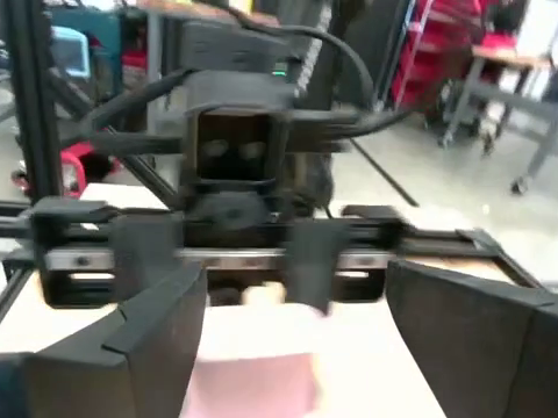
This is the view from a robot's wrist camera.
Q1. What's the depth of the surface at (509, 204) in this frame?
1: 2.89 metres 2: 4.15 metres
A1. 1

Q2. Next: the surface at (399, 95) or the surface at (546, 250), which is closer to the camera?
1: the surface at (546, 250) 2: the surface at (399, 95)
A2. 1

Q3. Any idea how far the surface at (522, 110) is from the surface at (227, 213)?
1: 3.85 metres 2: 10.32 metres 3: 6.30 metres
A3. 1

Q4. From where this photo was taken, how far away is the surface at (512, 155)?
1: 8.13 metres 2: 16.18 metres 3: 2.06 metres 4: 4.09 metres
A4. 4

Q5. What's the camera depth reading for the surface at (98, 165)?
1: 1.96 metres 2: 1.10 metres
A5. 1

